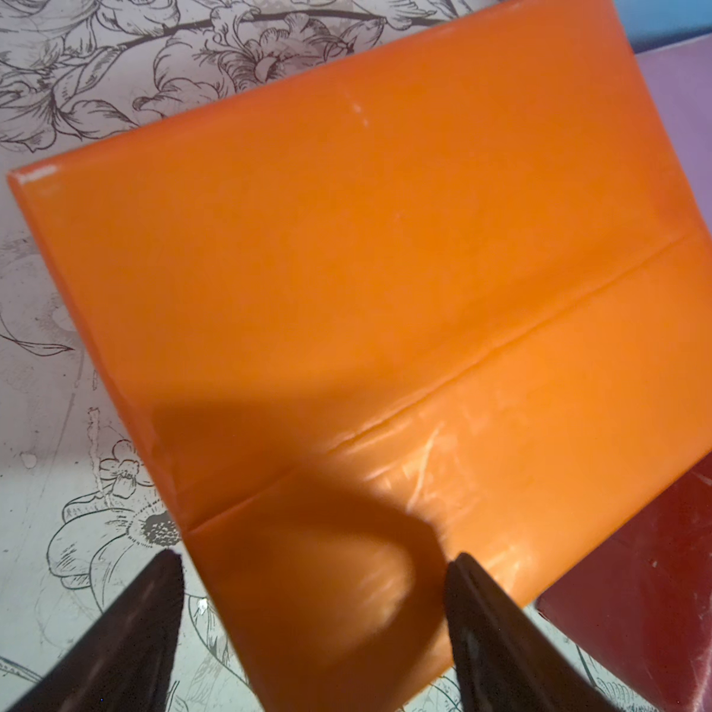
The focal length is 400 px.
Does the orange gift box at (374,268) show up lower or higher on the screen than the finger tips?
higher
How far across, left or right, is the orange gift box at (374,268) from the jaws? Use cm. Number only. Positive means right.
+1.4
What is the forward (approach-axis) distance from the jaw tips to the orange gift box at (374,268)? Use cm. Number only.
3.2
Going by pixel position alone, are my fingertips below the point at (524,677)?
no
